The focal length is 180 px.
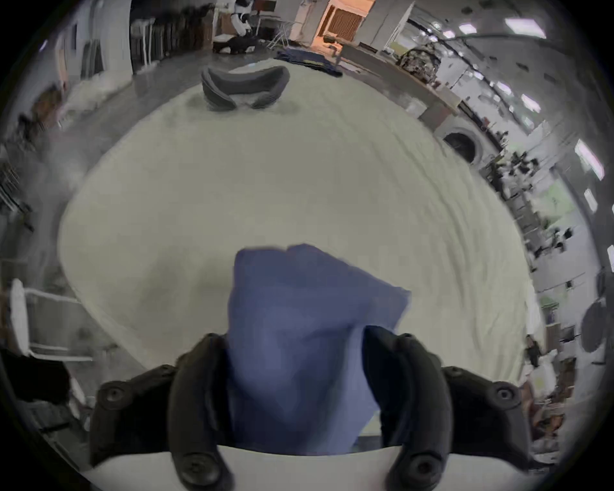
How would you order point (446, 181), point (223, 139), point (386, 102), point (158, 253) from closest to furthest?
point (158, 253) < point (223, 139) < point (446, 181) < point (386, 102)

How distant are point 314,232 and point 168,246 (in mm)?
201

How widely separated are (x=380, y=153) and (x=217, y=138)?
36.9cm

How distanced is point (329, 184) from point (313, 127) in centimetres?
16.5

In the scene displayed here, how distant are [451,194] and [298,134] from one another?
51.5cm

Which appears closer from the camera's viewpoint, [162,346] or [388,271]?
[162,346]

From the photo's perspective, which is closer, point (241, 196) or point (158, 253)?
point (158, 253)

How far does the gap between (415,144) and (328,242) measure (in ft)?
1.851

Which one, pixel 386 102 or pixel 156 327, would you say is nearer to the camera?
pixel 156 327

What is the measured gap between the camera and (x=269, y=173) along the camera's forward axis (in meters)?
0.276

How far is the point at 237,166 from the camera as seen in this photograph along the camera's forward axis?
0.262 meters

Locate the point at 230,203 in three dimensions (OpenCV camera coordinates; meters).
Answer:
(-0.107, -0.058, 0.239)

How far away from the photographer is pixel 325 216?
0.281 m

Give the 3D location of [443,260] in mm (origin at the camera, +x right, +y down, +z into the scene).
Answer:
(310, 34, 345)

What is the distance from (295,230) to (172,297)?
18.6cm

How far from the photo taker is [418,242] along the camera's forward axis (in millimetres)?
332

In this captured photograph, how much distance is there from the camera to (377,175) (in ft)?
1.181

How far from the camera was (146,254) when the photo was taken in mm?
177

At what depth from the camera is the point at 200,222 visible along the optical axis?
0.709 feet

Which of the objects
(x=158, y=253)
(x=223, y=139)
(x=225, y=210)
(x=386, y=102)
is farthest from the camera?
(x=386, y=102)

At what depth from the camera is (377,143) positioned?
0.415 meters

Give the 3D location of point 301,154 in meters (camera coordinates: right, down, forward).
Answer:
(-0.011, -0.168, 0.311)

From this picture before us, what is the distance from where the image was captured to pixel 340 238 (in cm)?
27.7
